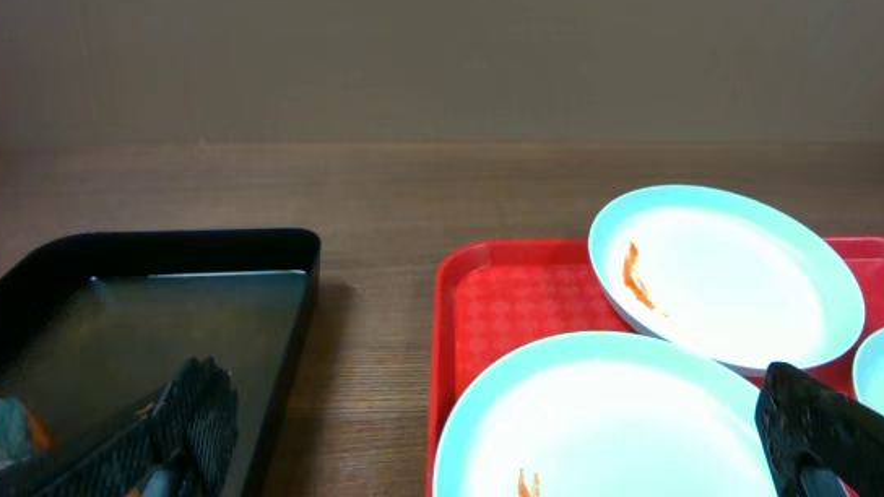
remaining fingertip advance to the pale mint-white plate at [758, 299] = 9.3 in
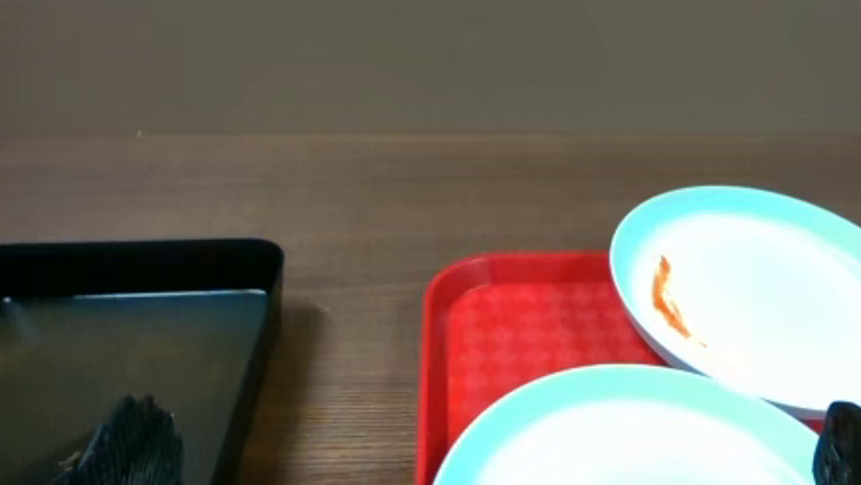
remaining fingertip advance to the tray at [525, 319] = 9.5 in
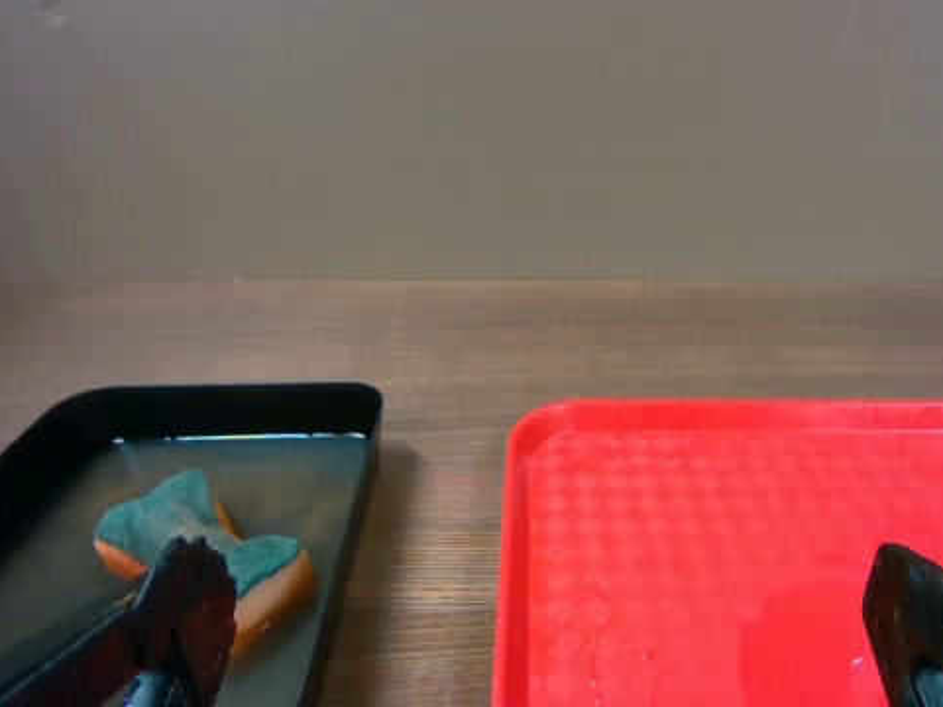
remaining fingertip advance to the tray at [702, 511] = 8.0 in
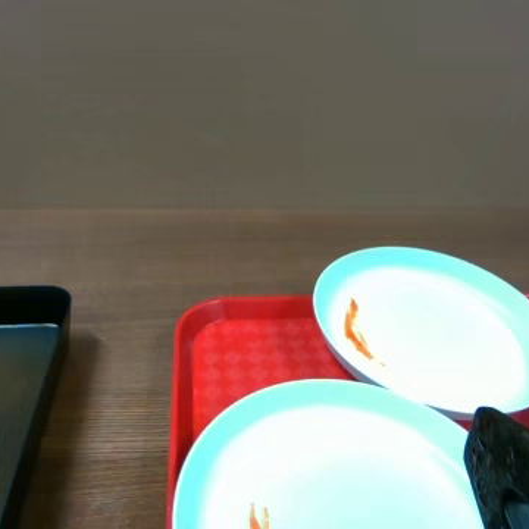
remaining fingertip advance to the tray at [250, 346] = 9.5 in
